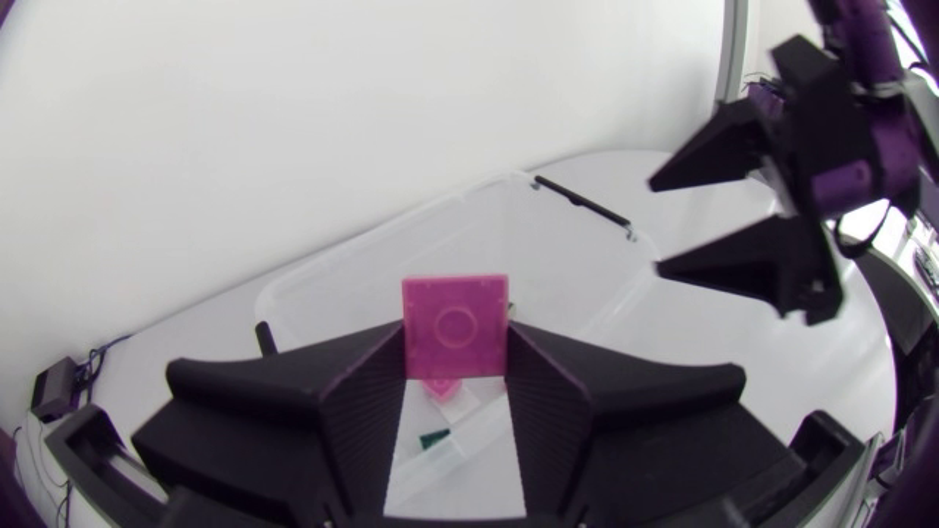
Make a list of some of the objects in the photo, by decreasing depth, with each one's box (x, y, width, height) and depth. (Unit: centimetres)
pink plastic piece: [423, 378, 39, 25], 32.0 cm
clear plastic bin: [255, 173, 402, 346], 31.8 cm

